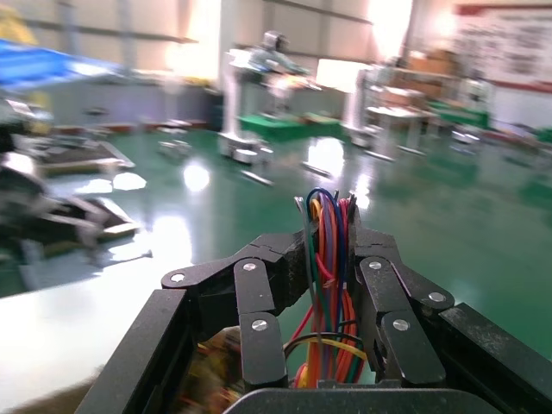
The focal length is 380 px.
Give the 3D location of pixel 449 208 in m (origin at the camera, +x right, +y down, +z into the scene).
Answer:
(1.560, 0.011, 3.235)

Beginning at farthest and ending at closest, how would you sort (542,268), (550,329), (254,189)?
(254,189)
(542,268)
(550,329)

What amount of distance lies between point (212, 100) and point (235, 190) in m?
2.328

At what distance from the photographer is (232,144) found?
440.2cm

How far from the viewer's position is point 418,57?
220.23 inches

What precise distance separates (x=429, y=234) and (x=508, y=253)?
0.562 m

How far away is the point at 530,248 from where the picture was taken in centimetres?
260.7

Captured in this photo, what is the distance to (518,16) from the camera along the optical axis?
15.811 feet

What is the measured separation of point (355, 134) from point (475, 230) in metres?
2.723

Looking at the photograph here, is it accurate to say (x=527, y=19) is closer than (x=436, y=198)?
No

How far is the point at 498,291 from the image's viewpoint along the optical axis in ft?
7.110

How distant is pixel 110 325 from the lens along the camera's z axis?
943 millimetres

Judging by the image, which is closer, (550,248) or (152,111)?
(550,248)

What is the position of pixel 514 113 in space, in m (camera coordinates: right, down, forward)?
(3.458, -1.362, 5.130)

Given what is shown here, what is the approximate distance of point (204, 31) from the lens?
187.06 inches

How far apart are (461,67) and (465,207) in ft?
10.582

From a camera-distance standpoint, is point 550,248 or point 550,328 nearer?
point 550,328

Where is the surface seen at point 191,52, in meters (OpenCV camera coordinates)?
(-1.034, -1.915, 4.777)

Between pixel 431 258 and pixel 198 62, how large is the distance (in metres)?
3.801

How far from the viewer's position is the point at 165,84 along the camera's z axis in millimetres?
4780

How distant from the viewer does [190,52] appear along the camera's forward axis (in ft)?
15.677

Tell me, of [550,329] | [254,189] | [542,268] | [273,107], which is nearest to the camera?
[550,329]

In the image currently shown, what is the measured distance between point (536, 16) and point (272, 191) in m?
4.440
